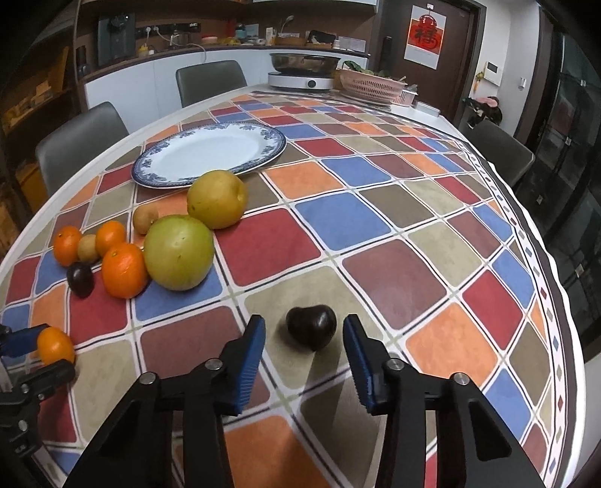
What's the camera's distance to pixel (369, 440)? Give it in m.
about 0.094 m
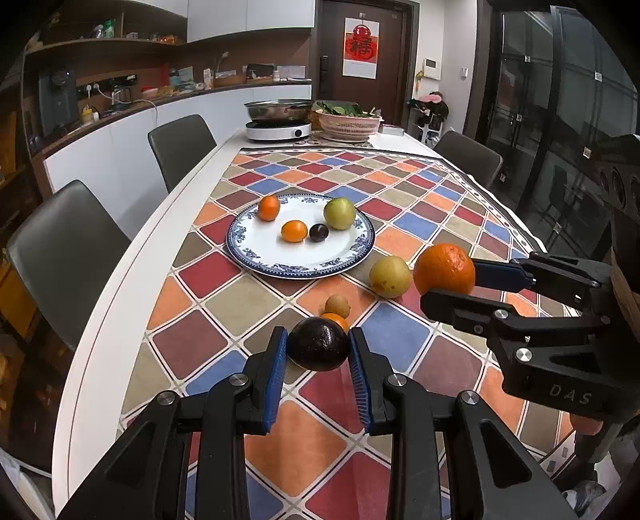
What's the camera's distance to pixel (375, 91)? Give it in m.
about 1.911 m
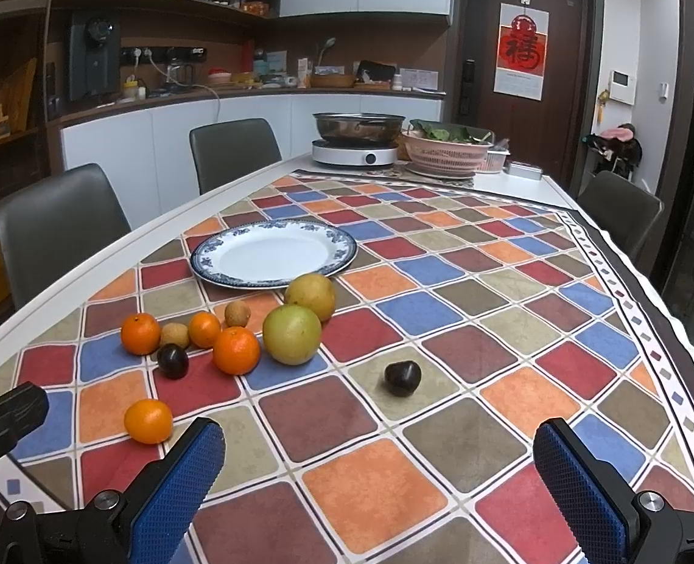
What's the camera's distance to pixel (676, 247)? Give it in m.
about 1.380 m
